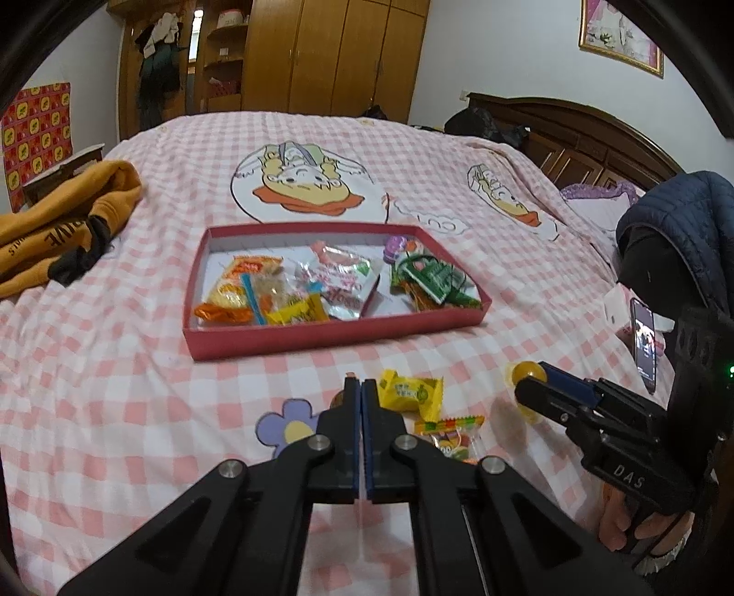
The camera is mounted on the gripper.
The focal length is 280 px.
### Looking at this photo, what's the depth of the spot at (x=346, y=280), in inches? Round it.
10 in

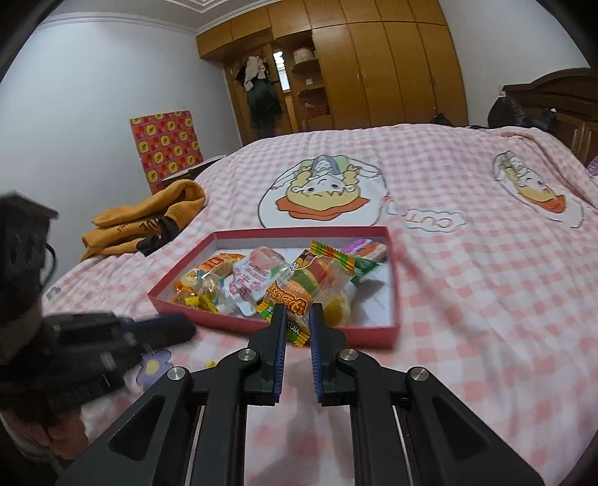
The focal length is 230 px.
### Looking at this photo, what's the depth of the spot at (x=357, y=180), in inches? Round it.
20 in

